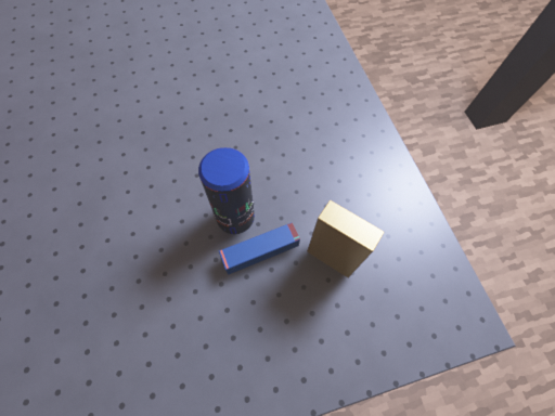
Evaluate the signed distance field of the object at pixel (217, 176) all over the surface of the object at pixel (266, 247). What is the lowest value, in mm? 20 mm
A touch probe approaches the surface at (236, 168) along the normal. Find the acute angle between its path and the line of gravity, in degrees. 0 deg
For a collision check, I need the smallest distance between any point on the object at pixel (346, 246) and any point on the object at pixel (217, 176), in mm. 83 mm
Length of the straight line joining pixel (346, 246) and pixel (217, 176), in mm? 155 mm
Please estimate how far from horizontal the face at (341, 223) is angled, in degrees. 1 deg
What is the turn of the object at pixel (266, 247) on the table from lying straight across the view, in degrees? 23 deg
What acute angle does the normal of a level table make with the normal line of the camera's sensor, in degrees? 25 deg
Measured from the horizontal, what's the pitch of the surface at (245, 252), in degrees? 0 deg
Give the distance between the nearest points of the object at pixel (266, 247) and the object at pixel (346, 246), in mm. 13 mm
